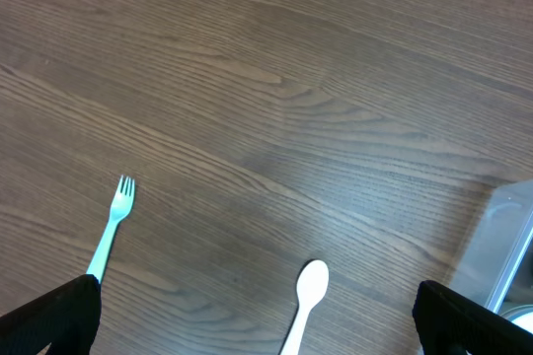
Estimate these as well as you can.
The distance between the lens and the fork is 39.0 cm.
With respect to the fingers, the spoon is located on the right.
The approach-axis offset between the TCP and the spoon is 20.7 cm.
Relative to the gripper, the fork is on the left.
